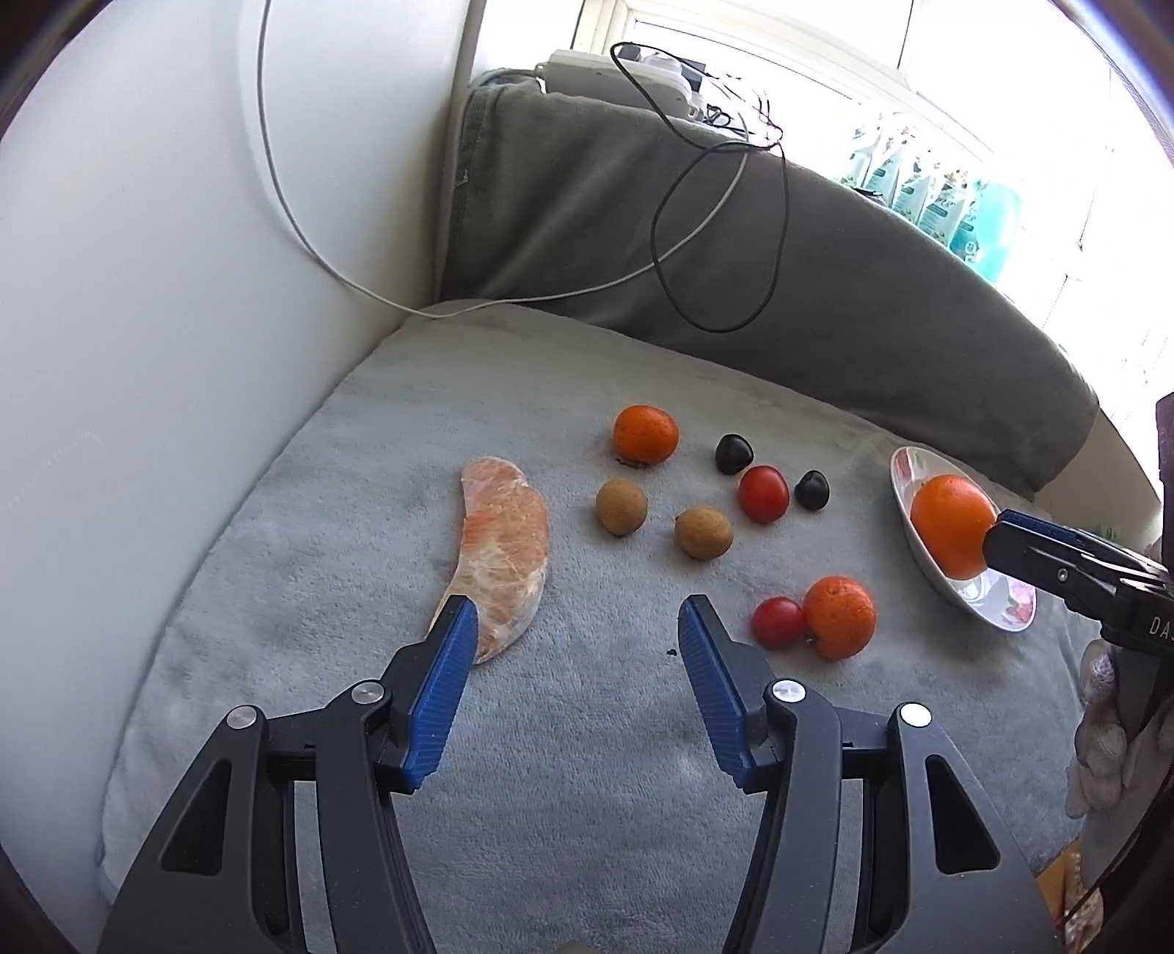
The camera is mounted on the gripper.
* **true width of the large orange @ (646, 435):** 3.7 centimetres
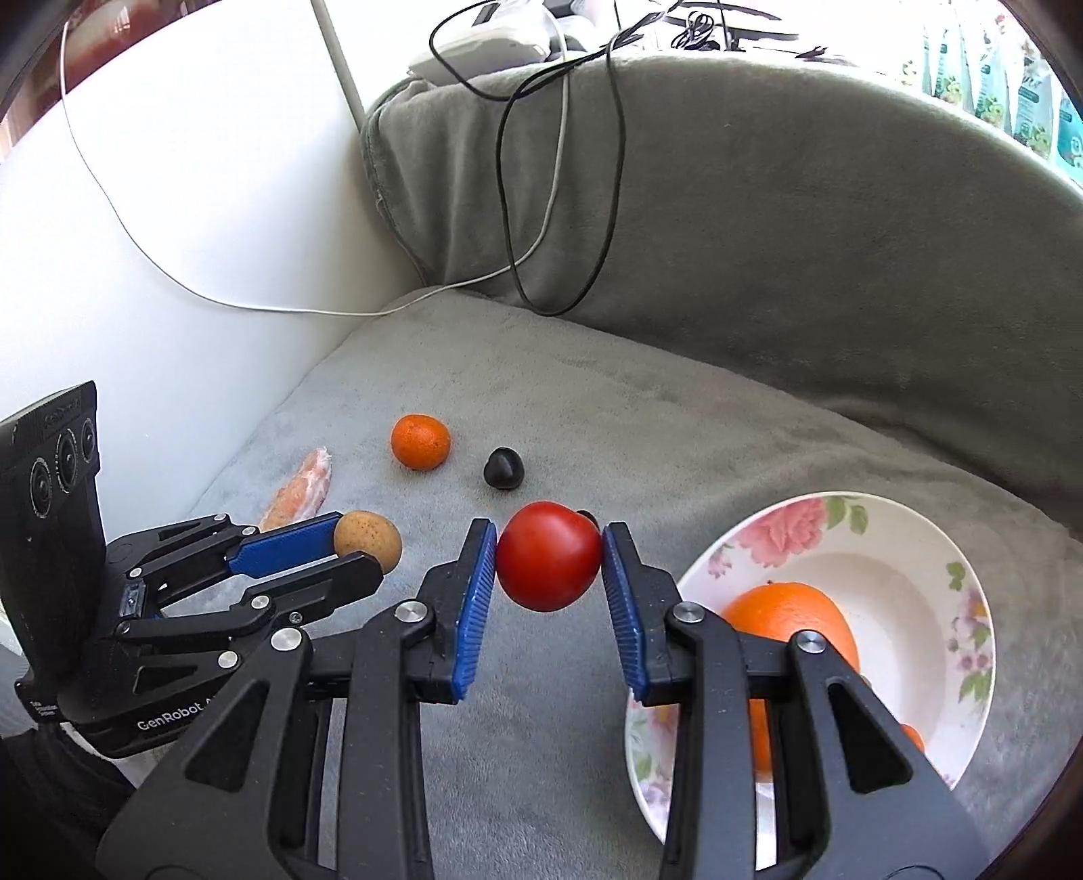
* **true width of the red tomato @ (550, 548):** 3.0 centimetres
